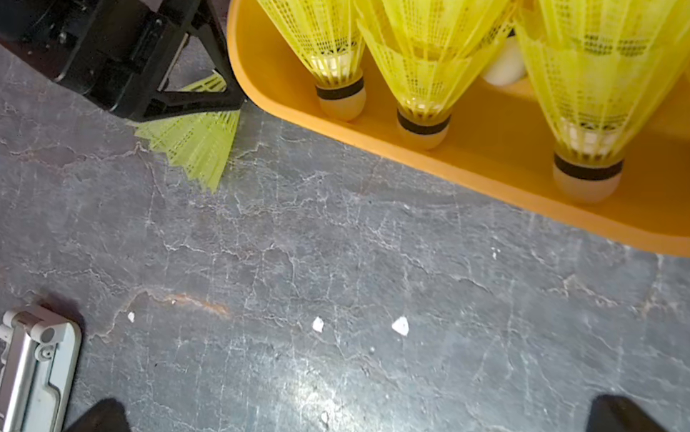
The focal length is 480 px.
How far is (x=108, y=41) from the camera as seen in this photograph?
0.204m

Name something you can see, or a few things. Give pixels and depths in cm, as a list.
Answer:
- storage box (646, 240): 14.9 cm

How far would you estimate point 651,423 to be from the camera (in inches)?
3.44

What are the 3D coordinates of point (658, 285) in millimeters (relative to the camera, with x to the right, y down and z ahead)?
(133, 26, 204)

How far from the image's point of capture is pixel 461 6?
6.19 inches

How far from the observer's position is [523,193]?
16.5 cm

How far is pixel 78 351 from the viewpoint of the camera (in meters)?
0.357

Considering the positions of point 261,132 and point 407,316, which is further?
point 261,132

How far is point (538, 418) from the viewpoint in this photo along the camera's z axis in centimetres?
22.4

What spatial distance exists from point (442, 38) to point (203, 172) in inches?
7.41

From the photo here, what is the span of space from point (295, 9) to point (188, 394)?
22.6 cm

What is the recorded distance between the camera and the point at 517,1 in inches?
6.56

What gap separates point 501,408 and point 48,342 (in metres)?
0.295

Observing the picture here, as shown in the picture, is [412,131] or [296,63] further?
[296,63]

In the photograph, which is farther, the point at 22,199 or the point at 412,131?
the point at 22,199

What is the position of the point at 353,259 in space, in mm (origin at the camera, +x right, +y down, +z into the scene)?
(5, 21, 268)

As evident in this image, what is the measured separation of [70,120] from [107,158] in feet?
0.186

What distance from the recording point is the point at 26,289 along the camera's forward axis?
0.390m
